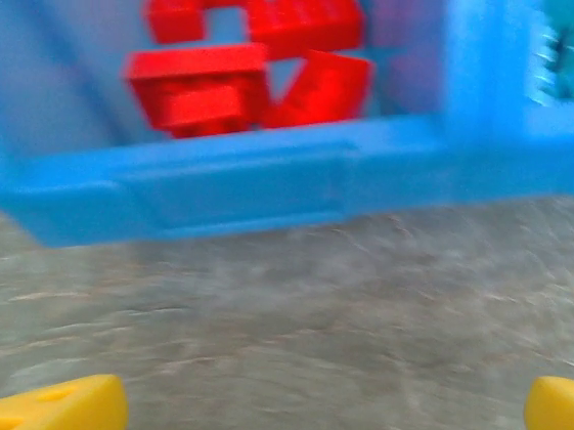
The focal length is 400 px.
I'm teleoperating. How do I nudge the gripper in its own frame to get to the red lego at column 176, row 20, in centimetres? 8.8 centimetres left, 8.9 centimetres up, 19.7 centimetres forward.
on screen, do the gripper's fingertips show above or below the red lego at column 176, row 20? Below.
